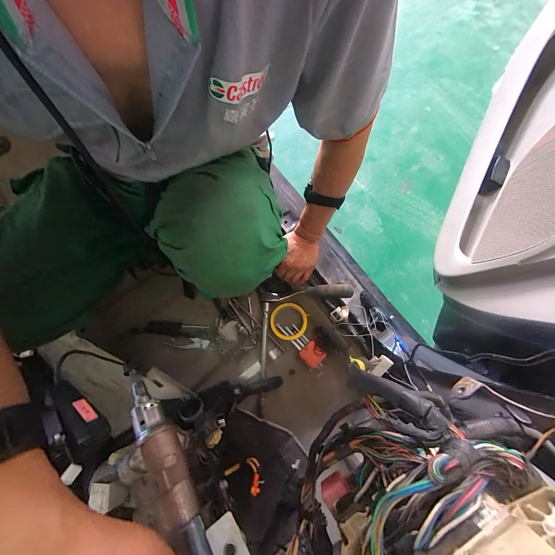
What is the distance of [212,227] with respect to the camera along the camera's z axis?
0.212 m

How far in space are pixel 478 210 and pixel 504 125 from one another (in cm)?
18.4

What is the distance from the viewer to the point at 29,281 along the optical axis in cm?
34.5

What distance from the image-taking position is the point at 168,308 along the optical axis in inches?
25.00

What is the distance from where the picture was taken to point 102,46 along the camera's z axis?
6.76 inches

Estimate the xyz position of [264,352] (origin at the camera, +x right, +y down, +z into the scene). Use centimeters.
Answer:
(-3.3, 19.5, 61.4)

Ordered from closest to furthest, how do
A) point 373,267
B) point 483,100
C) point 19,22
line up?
1. point 19,22
2. point 373,267
3. point 483,100

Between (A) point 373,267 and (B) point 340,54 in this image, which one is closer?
(B) point 340,54

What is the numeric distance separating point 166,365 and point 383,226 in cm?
91.4

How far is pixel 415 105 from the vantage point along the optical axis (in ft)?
3.550

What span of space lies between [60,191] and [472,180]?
2.626 ft

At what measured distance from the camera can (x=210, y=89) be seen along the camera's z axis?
225 mm

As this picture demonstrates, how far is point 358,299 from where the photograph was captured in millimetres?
579

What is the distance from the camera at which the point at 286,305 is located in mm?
633

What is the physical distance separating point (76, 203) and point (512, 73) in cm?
99.4

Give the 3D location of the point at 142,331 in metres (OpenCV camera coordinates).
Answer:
(-0.347, 0.138, 0.607)

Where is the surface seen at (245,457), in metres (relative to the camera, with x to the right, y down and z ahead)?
(-0.071, 0.397, 0.520)

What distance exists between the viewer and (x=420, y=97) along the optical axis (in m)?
1.085

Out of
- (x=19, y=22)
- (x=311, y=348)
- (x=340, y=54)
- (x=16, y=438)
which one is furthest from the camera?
(x=311, y=348)

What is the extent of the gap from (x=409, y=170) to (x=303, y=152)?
0.463 meters

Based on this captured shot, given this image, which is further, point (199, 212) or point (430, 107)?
point (430, 107)

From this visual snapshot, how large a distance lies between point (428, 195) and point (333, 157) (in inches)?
33.49
